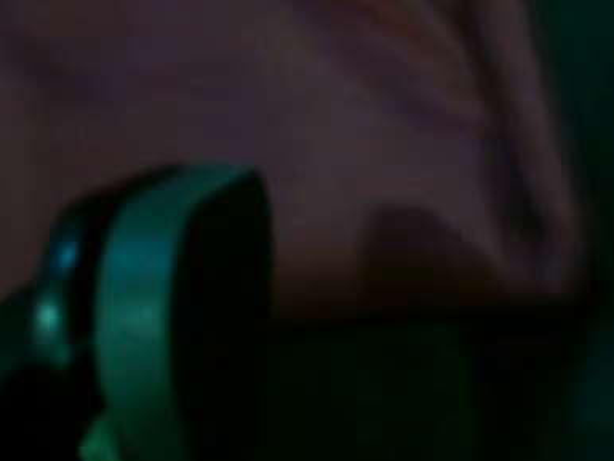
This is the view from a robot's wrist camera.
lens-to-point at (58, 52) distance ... 25.9 cm
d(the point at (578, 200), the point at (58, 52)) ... 15.5 cm
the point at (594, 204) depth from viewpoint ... 16.8 cm
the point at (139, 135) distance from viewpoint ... 24.3 cm
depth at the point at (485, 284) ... 18.5 cm
